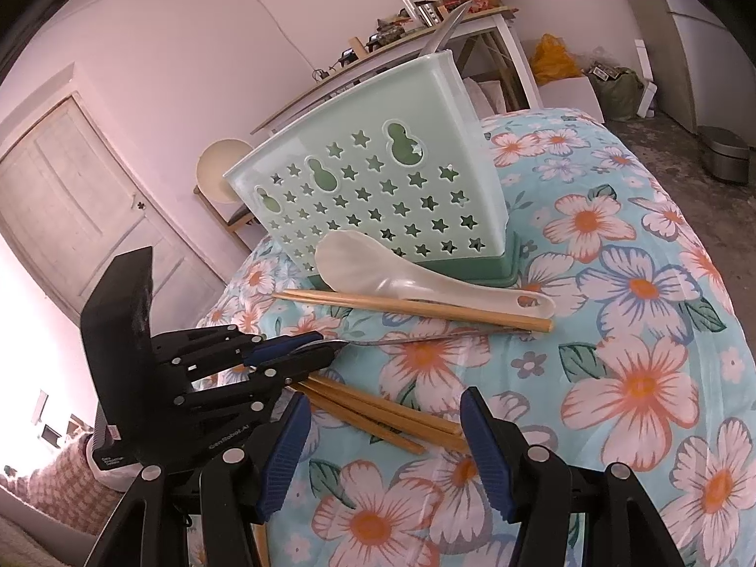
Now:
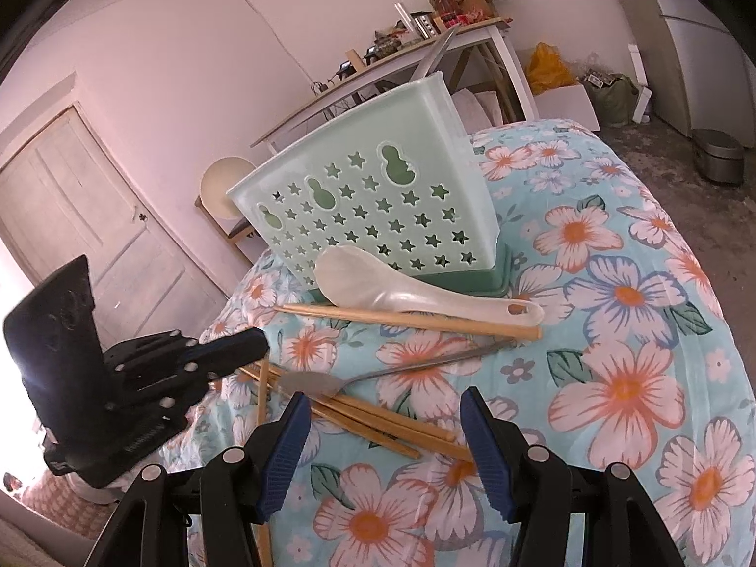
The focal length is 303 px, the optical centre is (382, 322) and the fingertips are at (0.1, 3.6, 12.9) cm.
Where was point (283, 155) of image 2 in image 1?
[282, 134]
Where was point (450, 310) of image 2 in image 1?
[457, 299]
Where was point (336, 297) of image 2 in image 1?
[336, 283]
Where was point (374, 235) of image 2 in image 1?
[377, 219]
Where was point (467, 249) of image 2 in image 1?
[475, 235]
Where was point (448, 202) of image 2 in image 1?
[457, 184]
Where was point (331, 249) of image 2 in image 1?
[332, 234]
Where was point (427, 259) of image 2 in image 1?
[432, 245]
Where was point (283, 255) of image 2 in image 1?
[282, 240]
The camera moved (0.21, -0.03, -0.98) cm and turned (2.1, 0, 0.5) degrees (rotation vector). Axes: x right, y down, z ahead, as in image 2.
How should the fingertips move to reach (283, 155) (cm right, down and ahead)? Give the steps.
Match in image 1: (282, 134)
Lens distortion: too large to triangulate
Depth: about 16.1 cm
Right of the camera: about -6.2 cm
Down from the camera: about -10.5 cm
From the fingertips = (right, down, depth) - fingertips = (-6.2, -10.5, 16.1) - (0.1, 3.6, 12.9) = (-6.3, -14.1, 3.2) cm
Would closing now pinch that exact spot? no
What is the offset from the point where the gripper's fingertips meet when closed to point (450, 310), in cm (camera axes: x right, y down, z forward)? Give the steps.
Match in image 1: (457, 299)
Lens distortion: small
Without the rotation = (457, 299) rotated by (-2.1, 0, -0.5) degrees = (457, 309)
Disparity in x = 457 - 450 = 7 px, too small to triangulate
Depth: about 18.5 cm
Right of the camera = (x - centre x) * depth / focal length = (450 - 382) * 18.5 / 303 = 4.2 cm
Down from the camera = (y - centre y) * depth / focal length = (310 - 322) * 18.5 / 303 = -0.7 cm
From the fingertips = (right, down, depth) - fingertips = (4.2, -0.7, 18.5) - (0.1, 3.6, 12.9) = (4.1, -4.3, 5.6) cm
Would closing now pinch that exact spot? no
